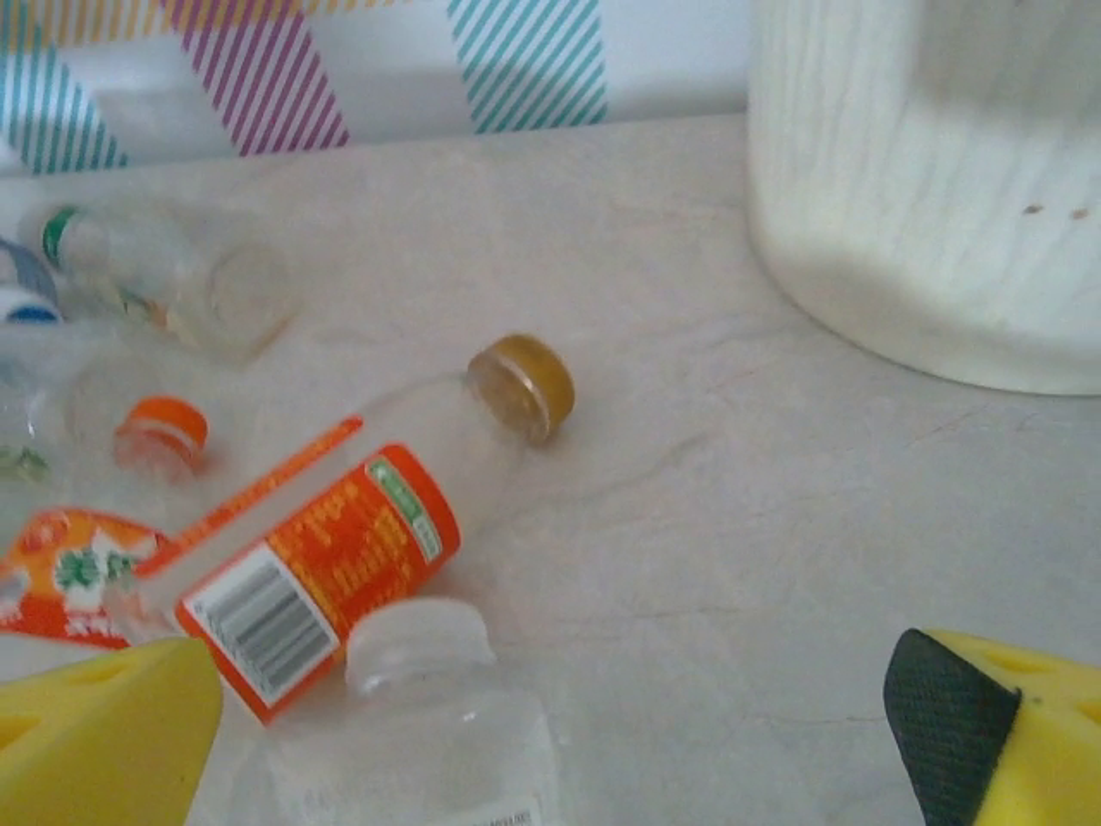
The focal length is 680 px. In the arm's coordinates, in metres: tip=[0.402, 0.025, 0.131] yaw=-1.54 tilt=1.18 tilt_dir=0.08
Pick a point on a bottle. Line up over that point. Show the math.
Bottle: pixel (350, 525)
Spot straight below the gripper: below the image
Offset right in the image: about -0.066 m
Offset up in the image: about 0.068 m
Image right, in the arm's axes = (cos(yaw), sin(yaw)) = (cos(-1.54), sin(-1.54)) = (0.031, -1.000)
Image up, in the arm's axes = (-sin(yaw), cos(yaw)) = (1.000, 0.031)
Move = offset right * image right + offset up * image up = -0.066 * (0.031, -1.000) + 0.068 * (1.000, 0.031) = (0.066, 0.068) m
New position = tip + move = (0.402, 0.025) + (0.066, 0.068) = (0.468, 0.093) m
Length of the move = sqrt(0.066^2 + 0.068^2) = 0.095 m
Lined up to begin with (within 0.02 m)? 0.095 >= 0.02, so no
